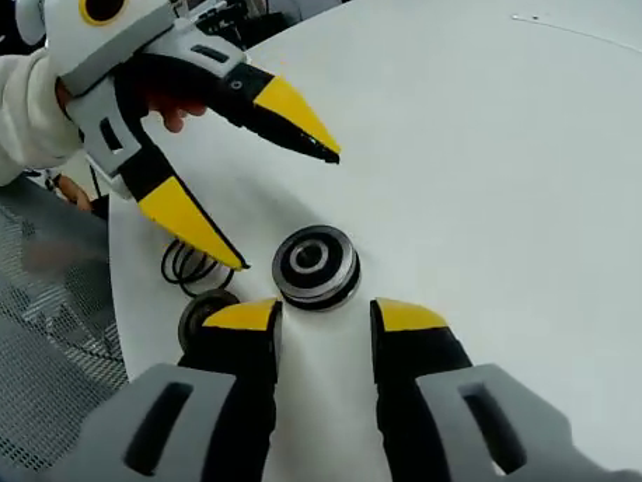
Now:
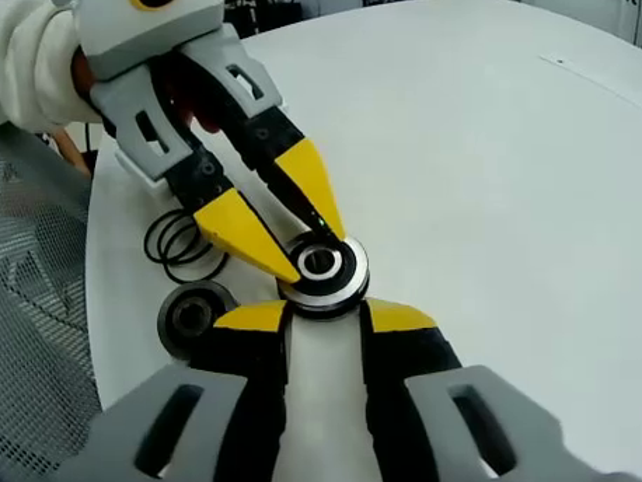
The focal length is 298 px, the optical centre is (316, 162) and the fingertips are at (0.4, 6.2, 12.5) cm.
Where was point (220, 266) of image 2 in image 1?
[229, 276]
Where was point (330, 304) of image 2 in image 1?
[319, 295]
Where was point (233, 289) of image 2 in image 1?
[239, 294]
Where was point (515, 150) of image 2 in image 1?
[498, 115]
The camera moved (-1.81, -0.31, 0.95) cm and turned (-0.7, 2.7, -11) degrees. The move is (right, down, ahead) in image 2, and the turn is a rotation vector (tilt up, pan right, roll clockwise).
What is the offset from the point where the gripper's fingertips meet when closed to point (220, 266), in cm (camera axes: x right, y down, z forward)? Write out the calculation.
Same point in image 1: (229, 276)
Lens distortion: too large to triangulate
Depth ~ 14.9 cm
Right of the camera ~ -5.2 cm
Down from the camera ~ 5.7 cm
From the fingertips = (right, down, depth) - fingertips = (-5.2, 5.7, 14.9) - (0.4, 6.2, 12.5) = (-5.6, -0.5, 2.4) cm
Between the fingers? no
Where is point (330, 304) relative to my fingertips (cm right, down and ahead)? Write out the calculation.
Same point in image 1: (319, 295)
Lens distortion: small
Without the rotation = (319, 295) rotated by (0.7, -2.7, 11) degrees = (280, 288)
Shift in x = 280 - 330 = -50 px
Pixels from centre = 280 - 316 = -36 px
Depth = (focal length * move right - pixels from centre * move ahead) / shift = (298 * (-1.81) - (-36) * 0.95) / (-50) = (-539.38 - (-34.2)) / (-50) = -505.18 / (-50) = 10.1 cm
Right of the camera ~ 0.5 cm
Down from the camera ~ 5.2 cm
From the fingertips = (right, down, depth) - fingertips = (0.5, 5.2, 10.1) - (0.4, 6.2, 12.5) = (0.1, -1.0, -2.4) cm
Between the fingers? yes
